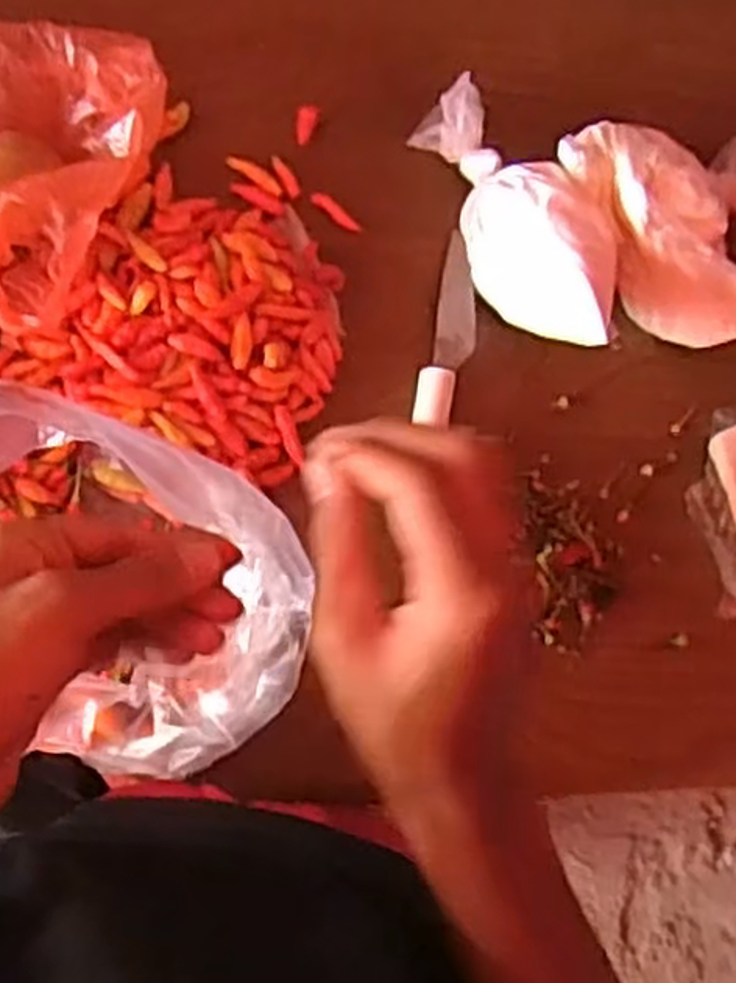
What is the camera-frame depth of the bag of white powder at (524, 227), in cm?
67.2
